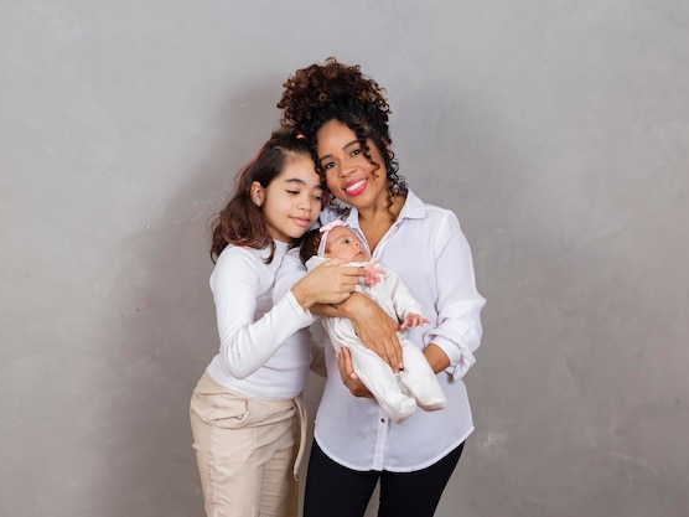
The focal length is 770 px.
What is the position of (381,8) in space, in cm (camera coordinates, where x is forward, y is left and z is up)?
(275, -13, 90)

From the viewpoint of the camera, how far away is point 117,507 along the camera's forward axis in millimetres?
2931

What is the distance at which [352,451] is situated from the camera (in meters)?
2.14

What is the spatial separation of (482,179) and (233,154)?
918 millimetres

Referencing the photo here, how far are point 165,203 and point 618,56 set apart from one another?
67.4 inches

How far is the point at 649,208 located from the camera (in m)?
2.84

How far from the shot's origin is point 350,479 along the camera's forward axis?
217 centimetres

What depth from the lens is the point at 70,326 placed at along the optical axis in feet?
9.10

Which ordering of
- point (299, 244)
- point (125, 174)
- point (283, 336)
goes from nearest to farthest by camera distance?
point (283, 336), point (299, 244), point (125, 174)

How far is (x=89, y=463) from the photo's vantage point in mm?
2872

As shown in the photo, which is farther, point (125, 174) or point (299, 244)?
point (125, 174)

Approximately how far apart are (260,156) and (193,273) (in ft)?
2.50

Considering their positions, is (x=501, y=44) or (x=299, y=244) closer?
(x=299, y=244)

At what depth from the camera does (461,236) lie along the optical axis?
7.02 feet

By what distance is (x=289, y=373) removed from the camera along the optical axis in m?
2.22

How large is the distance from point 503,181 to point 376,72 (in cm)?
61

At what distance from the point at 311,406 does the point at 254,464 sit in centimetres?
83

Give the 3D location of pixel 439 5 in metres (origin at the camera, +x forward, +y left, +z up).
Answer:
(2.75, -0.34, 0.91)

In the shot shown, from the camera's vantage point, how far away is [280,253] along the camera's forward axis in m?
2.22

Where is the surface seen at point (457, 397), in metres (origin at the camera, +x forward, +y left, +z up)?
(2.18, -0.32, -0.39)

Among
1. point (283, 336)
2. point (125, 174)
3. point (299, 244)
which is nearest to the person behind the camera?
point (283, 336)

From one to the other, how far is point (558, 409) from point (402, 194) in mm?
1230

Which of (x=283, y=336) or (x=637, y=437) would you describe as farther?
(x=637, y=437)
